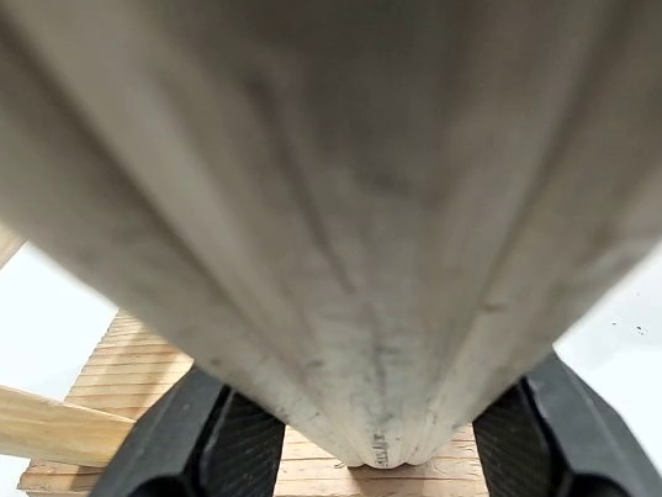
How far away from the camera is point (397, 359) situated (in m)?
0.056

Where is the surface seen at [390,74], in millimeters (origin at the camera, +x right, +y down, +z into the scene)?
(5, -14, 31)

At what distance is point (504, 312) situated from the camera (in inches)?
1.87

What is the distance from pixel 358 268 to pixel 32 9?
0.113 feet

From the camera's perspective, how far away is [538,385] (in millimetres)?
59

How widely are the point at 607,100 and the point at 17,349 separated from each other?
390 millimetres

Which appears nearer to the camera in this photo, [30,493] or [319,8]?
[319,8]

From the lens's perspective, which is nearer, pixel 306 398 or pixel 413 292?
pixel 413 292

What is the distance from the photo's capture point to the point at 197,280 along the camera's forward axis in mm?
47

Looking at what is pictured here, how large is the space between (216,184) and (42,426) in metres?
0.156

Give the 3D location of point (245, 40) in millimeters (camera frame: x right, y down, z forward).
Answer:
(-6, -16, 31)

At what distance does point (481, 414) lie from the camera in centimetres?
7.4

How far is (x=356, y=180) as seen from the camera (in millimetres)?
36

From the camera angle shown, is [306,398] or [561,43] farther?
[306,398]

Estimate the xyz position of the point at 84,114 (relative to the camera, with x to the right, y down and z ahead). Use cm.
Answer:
(-2.1, -1.1, 3.5)

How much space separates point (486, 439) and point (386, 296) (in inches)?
1.92

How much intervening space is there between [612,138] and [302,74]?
0.092 feet

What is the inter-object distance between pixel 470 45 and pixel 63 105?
0.111 feet

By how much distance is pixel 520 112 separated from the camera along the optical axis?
0.105 ft

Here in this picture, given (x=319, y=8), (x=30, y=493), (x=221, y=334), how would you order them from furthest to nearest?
(x=30, y=493)
(x=221, y=334)
(x=319, y=8)

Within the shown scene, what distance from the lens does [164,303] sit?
49 mm

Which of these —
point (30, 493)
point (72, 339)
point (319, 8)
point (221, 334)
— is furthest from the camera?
point (72, 339)

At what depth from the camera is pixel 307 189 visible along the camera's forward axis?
0.122ft
